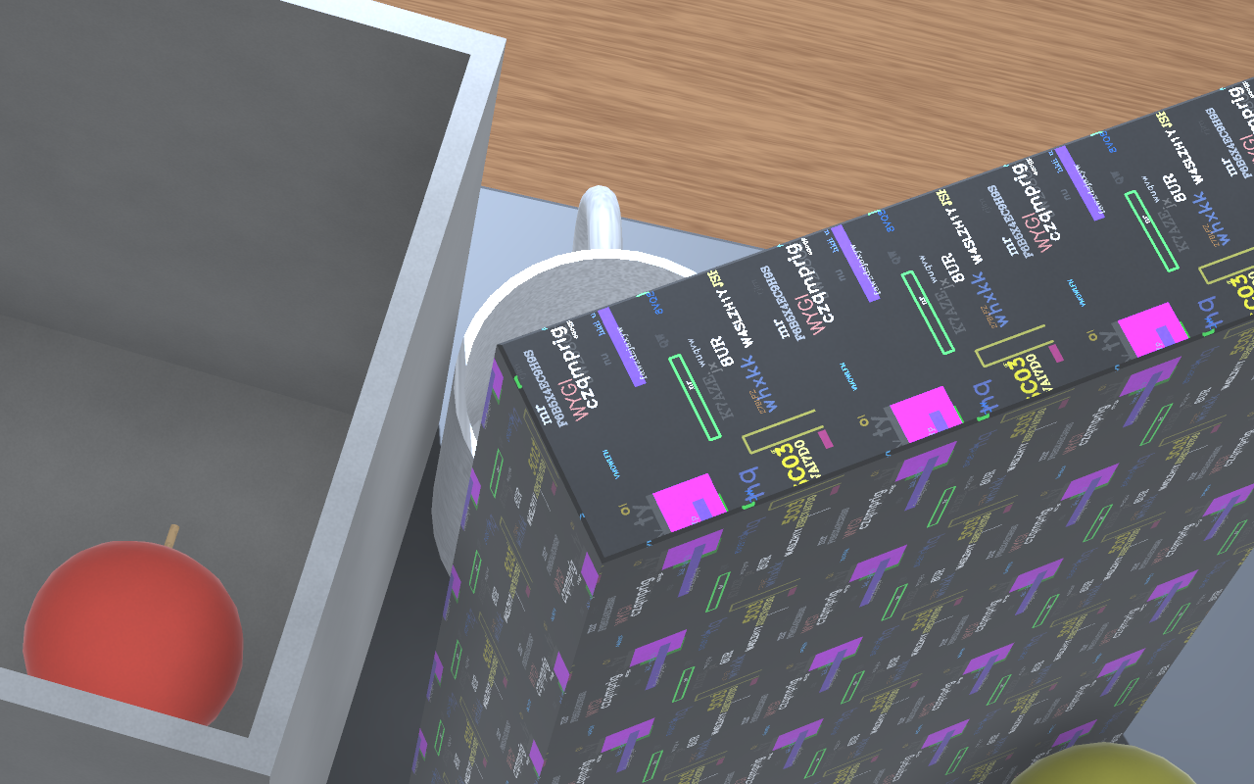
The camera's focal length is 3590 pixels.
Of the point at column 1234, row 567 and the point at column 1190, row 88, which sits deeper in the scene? point at column 1190, row 88
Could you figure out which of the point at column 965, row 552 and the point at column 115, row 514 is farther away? point at column 115, row 514
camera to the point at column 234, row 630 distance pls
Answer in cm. 99.2
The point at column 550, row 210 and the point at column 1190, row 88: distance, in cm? 100.2
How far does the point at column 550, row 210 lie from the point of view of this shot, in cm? 111.6
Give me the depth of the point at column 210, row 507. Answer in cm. 105.4
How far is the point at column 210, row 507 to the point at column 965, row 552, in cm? 30.7
